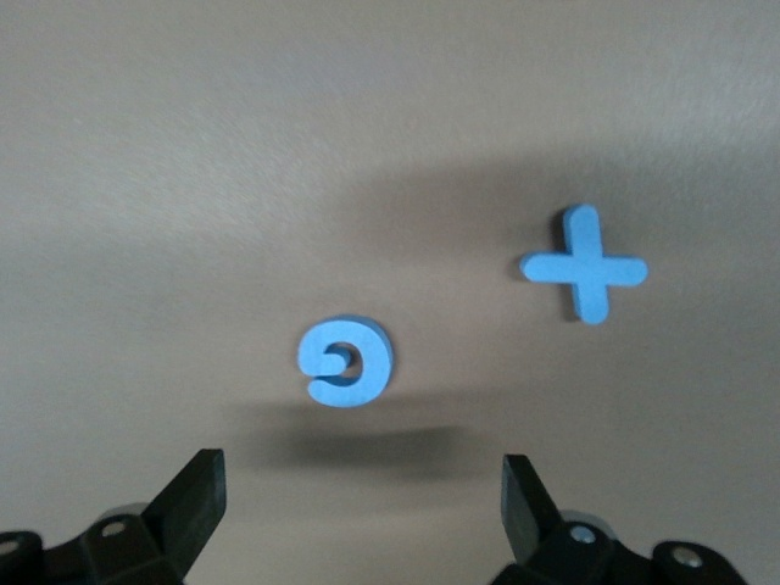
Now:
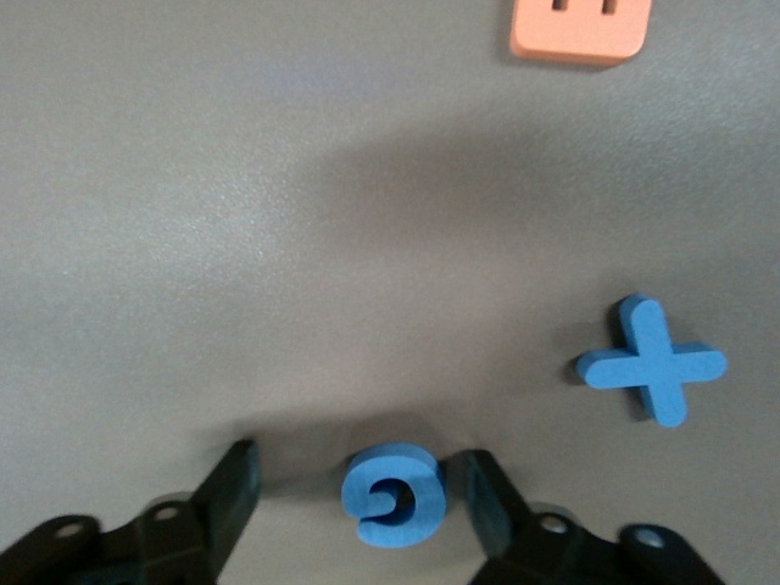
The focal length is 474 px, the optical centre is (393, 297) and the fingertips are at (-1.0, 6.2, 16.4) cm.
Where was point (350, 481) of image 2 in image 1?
[308, 340]
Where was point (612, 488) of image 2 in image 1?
[537, 378]
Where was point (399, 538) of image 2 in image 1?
[345, 397]
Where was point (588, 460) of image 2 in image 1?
[519, 350]
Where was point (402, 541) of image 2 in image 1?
[347, 401]
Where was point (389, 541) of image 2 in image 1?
[336, 400]
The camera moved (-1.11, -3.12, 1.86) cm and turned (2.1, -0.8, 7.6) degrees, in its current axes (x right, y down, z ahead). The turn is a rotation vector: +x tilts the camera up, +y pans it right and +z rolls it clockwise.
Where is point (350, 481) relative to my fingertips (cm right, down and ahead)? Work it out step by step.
Same point in image 1: (308, 340)
Lens distortion: small
Without the rotation = (308, 340) rotated by (-2.1, 0.8, -7.6) degrees = (322, 368)
Shift in y = 368 - 481 = -113 px
Pixels from centre = 368 - 297 = 71 px
Depth = (focal length × move down - pixels from centre × move ahead) / shift = (474 × (-3.12) - 71 × 1.86) / (-113) = (-1478.88 - 132.06) / (-113) = -1610.94 / (-113) = 14.3 cm
Right of the camera = (x - centre x) × depth / focal length = (350 - 393) × 14.3 / 474 = -1.3 cm
Down from the camera = (y - centre y) × depth / focal length = (481 - 297) × 14.3 / 474 = 5.6 cm
From the fingertips = (right, down, depth) - fingertips = (-1.3, 5.6, 14.3) - (-1.0, 6.2, 16.4) = (-0.3, -0.6, -2.1) cm
Would the fingertips close on that exact spot? yes
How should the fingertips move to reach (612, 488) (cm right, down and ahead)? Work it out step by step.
Same point in image 1: (537, 378)
Lens distortion: small
Without the rotation = (537, 378) rotated by (-2.1, 0.8, -7.6) degrees = (556, 376)
Shift in y = 376 - 488 = -112 px
Pixels from centre = 376 - 297 = 79 px
Depth = (focal length × move down - pixels from centre × move ahead) / shift = (474 × (-3.12) - 79 × 1.86) / (-112) = (-1478.88 - 146.94) / (-112) = -1625.82 / (-112) = 14.5 cm
Right of the camera = (x - centre x) × depth / focal length = (612 - 393) × 14.5 / 474 = 6.7 cm
Down from the camera = (y - centre y) × depth / focal length = (488 - 297) × 14.5 / 474 = 5.8 cm
From the fingertips = (right, down, depth) - fingertips = (6.7, 5.8, 14.5) - (-1.0, 6.2, 16.4) = (7.7, -0.4, -1.9) cm
Would the fingertips close on that exact spot? no
